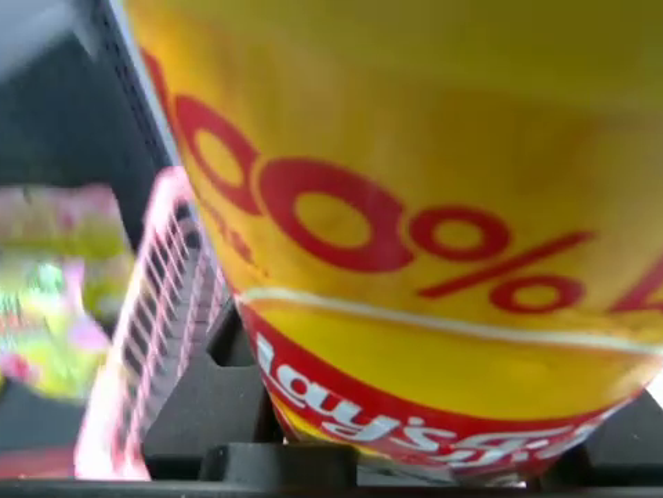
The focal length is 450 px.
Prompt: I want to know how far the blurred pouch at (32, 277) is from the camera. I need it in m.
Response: Depth: 0.447 m.

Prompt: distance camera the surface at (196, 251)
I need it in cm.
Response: 51.6 cm.

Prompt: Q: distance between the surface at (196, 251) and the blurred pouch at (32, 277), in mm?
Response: roughly 154 mm

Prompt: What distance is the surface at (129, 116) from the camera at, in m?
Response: It's roughly 0.504 m from the lens.

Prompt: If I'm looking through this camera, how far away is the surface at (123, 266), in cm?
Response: It's roughly 54.4 cm from the lens.

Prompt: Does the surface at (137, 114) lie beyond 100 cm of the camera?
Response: no

